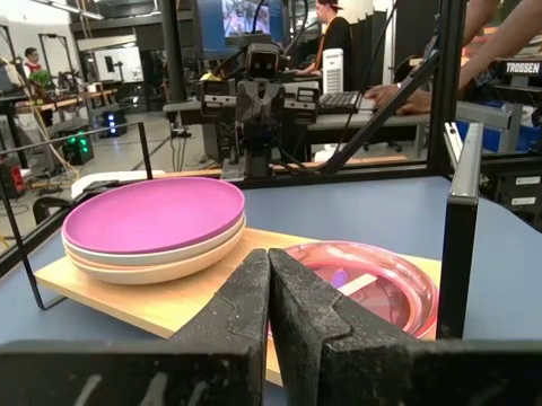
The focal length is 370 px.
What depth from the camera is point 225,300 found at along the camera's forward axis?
7.1 cm

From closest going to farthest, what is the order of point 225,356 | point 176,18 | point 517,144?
point 225,356, point 176,18, point 517,144

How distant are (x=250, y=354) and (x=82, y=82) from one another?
5227 millimetres

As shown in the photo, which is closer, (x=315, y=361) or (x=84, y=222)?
(x=315, y=361)

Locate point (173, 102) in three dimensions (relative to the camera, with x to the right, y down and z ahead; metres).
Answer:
(-0.310, -0.320, 1.135)

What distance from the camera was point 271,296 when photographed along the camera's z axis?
0.291 feet

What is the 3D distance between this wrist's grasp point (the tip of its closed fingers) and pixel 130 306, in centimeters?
25.9

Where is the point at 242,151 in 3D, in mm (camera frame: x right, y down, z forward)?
(-64, -112, 796)

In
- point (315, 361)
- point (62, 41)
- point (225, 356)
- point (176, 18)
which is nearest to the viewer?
point (225, 356)

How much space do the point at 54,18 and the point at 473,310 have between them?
5570mm

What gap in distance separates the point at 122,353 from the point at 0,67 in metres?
4.847

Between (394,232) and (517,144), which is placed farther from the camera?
(517,144)

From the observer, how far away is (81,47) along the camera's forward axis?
4.424 meters

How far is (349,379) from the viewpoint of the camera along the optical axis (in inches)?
2.01

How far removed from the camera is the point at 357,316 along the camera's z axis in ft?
0.220

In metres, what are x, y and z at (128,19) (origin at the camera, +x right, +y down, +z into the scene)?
(-1.787, -2.294, 4.415)

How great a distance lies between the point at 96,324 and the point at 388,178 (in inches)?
23.86

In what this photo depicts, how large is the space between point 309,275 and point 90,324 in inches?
14.39

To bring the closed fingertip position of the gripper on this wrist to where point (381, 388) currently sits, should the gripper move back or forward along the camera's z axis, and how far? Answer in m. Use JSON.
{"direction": "back", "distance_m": 0.067}

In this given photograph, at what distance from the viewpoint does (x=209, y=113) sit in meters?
0.573

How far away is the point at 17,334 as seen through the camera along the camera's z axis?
36.0 centimetres

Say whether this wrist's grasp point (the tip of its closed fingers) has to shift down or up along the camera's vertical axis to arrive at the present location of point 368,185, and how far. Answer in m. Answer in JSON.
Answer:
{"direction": "up", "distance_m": 0.054}

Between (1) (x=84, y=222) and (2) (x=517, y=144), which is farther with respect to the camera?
(2) (x=517, y=144)

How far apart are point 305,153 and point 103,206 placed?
2.438ft

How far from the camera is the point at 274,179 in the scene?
757 mm

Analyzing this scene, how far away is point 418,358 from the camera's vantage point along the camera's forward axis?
36 millimetres

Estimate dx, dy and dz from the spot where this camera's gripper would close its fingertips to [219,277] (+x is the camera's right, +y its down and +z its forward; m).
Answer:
(-0.051, 0.054, 0.248)
